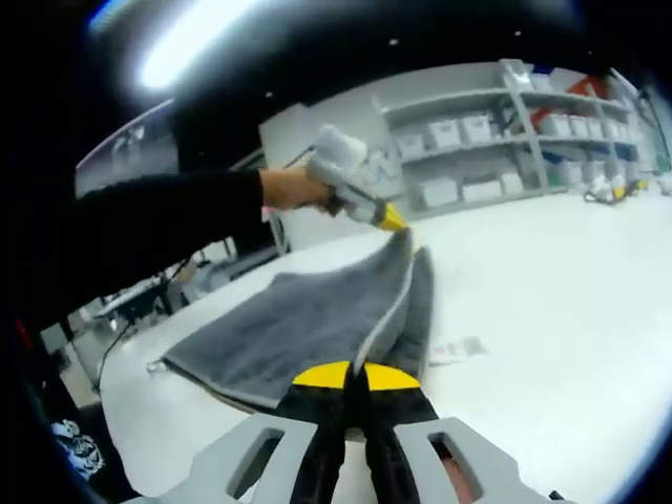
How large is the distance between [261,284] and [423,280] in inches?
19.91

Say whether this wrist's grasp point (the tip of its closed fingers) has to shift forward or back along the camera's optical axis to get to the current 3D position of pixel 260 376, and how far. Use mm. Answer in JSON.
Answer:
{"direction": "forward", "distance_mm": 37}

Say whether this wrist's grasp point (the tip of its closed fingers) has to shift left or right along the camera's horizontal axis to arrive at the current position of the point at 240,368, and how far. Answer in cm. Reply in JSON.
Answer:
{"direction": "left", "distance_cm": 11.5}

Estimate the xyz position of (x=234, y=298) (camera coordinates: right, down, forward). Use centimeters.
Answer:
(-31.4, 9.9, 54.4)

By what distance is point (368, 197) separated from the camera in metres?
0.331

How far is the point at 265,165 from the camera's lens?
3549mm

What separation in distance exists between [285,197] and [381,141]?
2669 mm

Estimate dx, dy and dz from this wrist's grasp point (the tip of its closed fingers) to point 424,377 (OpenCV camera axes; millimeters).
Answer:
(38, 22, 2)

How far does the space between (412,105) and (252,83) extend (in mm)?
1846

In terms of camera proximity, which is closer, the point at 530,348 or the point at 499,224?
the point at 530,348

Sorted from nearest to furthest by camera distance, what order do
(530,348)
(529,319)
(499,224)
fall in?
(530,348), (529,319), (499,224)

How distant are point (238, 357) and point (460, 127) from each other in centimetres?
236.8

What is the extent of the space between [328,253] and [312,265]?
152mm

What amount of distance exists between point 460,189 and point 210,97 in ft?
10.356

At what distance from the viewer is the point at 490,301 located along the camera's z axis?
19.1 cm

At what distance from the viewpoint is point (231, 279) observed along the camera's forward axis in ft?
7.196

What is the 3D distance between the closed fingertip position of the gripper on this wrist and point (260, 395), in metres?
0.091

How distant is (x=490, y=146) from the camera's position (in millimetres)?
2081

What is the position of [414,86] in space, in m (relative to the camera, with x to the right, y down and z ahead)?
(0.836, -2.300, 2.158)

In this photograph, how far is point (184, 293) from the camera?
233.3cm

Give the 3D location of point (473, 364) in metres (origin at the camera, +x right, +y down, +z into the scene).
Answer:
(0.085, 0.071, 0.126)

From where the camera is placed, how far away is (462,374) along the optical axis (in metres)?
0.122

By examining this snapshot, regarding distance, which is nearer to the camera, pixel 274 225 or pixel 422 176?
pixel 422 176

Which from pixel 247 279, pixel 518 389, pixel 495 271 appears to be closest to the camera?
pixel 518 389

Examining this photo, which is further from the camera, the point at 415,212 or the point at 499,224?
the point at 415,212

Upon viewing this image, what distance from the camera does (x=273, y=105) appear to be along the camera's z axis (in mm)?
2421

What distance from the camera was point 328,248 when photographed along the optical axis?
985mm
